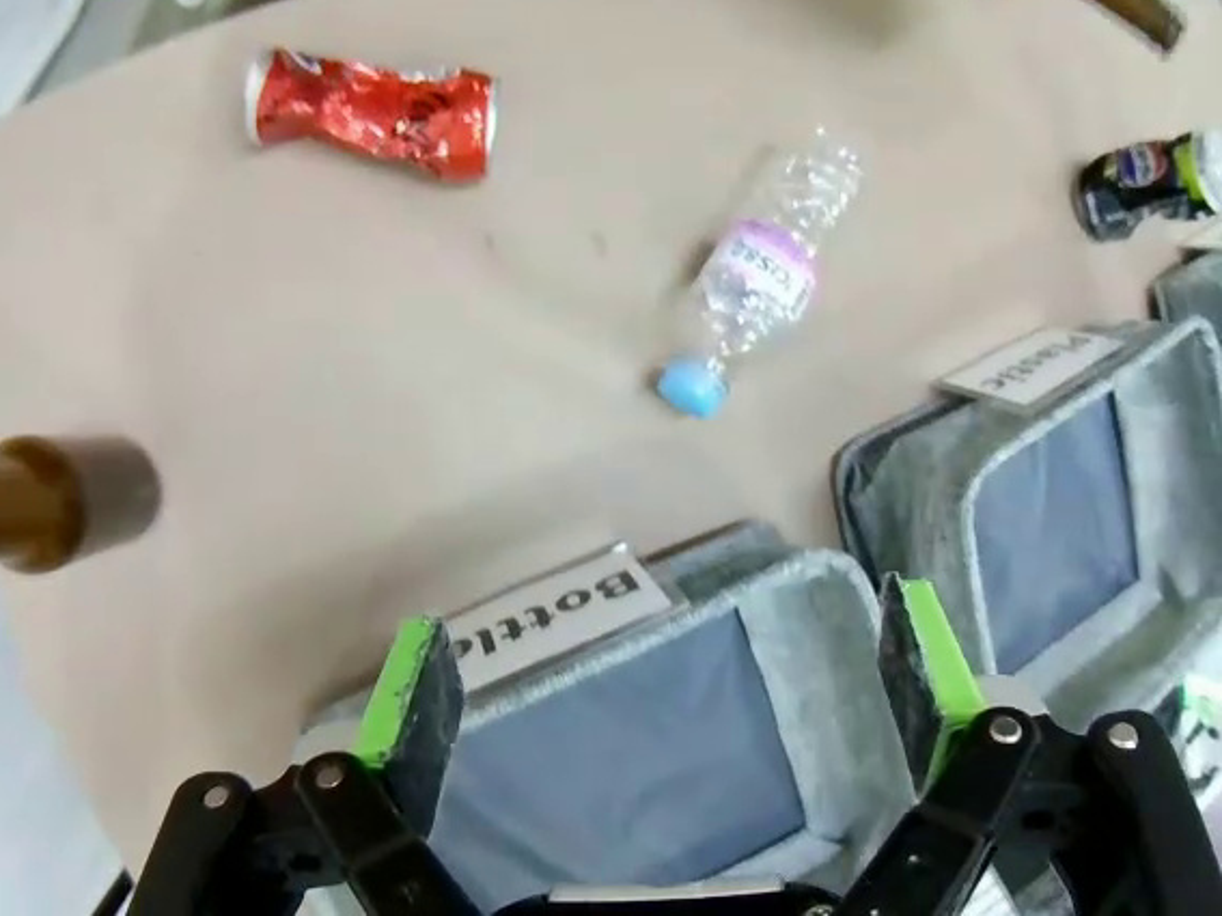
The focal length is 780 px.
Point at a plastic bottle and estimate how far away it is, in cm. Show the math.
Position in the image: (755, 285)
Opposite edges: (714, 252), (808, 299)
Size in the image = sqrt((808 - 714)^2 + (299 - 252)^2) = 105 px
Physical size ≈ 5.3 cm
Distance from the camera = focal length * physical size / size in the image = 780 * 5.3 / 105 = 39.4 cm
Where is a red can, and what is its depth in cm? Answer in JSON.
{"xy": [425, 119], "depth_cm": 35.0}
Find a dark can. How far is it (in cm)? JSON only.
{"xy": [1158, 177], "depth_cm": 38.9}
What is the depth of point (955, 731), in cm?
9.0
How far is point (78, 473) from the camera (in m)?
0.27
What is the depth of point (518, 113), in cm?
40.0
